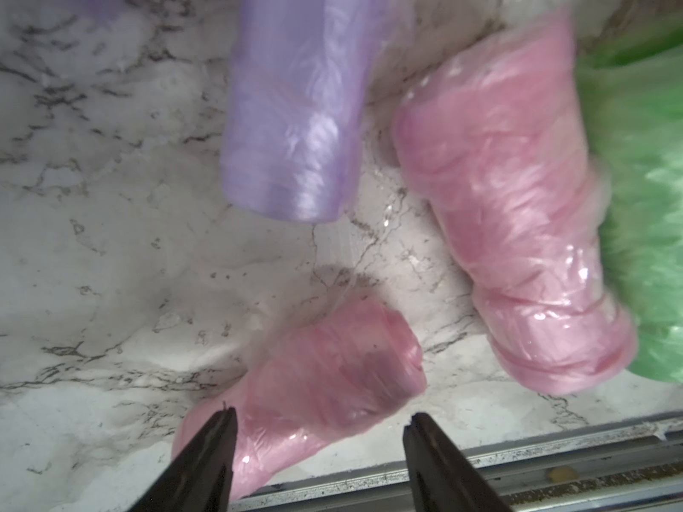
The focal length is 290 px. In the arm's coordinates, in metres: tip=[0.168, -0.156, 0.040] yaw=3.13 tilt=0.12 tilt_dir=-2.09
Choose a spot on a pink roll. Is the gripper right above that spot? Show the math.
Pink roll: at (488, 130)
Where the gripper would land: (313, 363)
Error right in the picture ≈ 0.040 m
Error up in the picture ≈ 0.083 m
Picture right, in the arm's axes = (cos(yaw), sin(yaw)) = (cos(3.13), sin(3.13)) = (-1.000, 0.012)
Picture up, in the arm's axes = (-sin(yaw), cos(yaw)) = (-0.012, -1.000)
Move = error right × picture right + error up × picture up = 0.040 × (-1.000, 0.012) + 0.083 × (-0.012, -1.000) = (-0.041, -0.083) m
New position = tip + move = (0.168, -0.156) + (-0.041, -0.083) = (0.127, -0.239) m
Distance to move = √((-0.041)² + (-0.083)²) = 0.093 m
Lined up (within 0.02 m)? 0.093 ≥ 0.02, so no
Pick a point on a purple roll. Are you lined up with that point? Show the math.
Purple roll: at (309, 45)
Where the gripper would land: (313, 363)
Error right in the picture ≈ -0.001 m
Error up in the picture ≈ 0.098 m
Picture right, in the arm's axes = (cos(yaw), sin(yaw)) = (cos(3.13), sin(3.13)) = (-1.000, 0.012)
Picture up, in the arm's axes = (-sin(yaw), cos(yaw)) = (-0.012, -1.000)
Move = error right × picture right + error up × picture up = -0.001 × (-1.000, 0.012) + 0.098 × (-0.012, -1.000) = (0.000, -0.098) m
New position = tip + move = (0.168, -0.156) + (0.000, -0.098) = (0.168, -0.254) m
Distance to move = √(0.000² + (-0.098)²) = 0.098 m
Lined up (within 0.02 m)? 0.098 ≥ 0.02, so no
